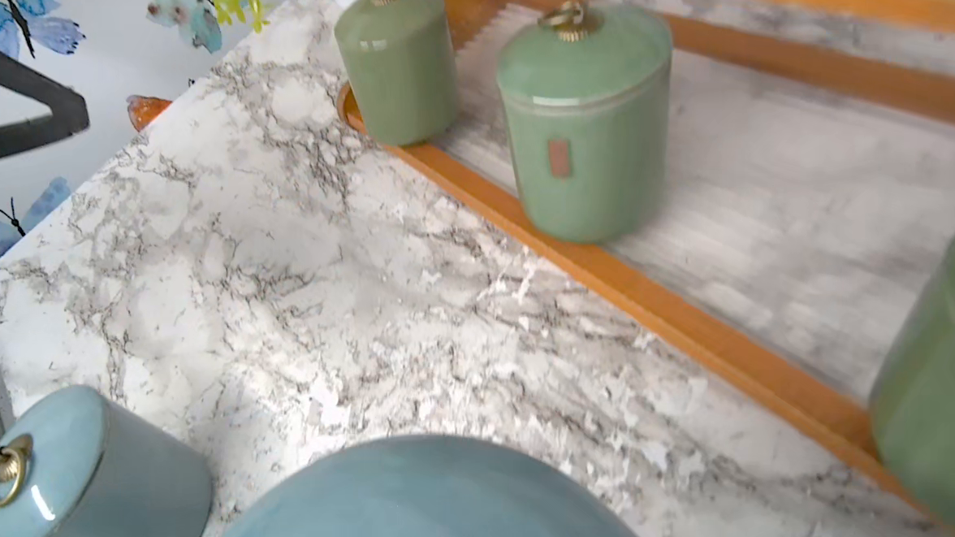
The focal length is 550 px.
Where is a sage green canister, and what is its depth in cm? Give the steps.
Pixel: (585, 66)
Opposite edges: (506, 117), (666, 126)
Span in pixels = √((666 - 506)² + (126 - 117)²) = 160 px
True span ≈ 7.3 cm
Distance = focal length × true span / span in pixels = 550 × 7.3 / 160 = 25.1 cm
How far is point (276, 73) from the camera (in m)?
0.59
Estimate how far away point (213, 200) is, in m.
0.50
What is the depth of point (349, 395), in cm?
32.5
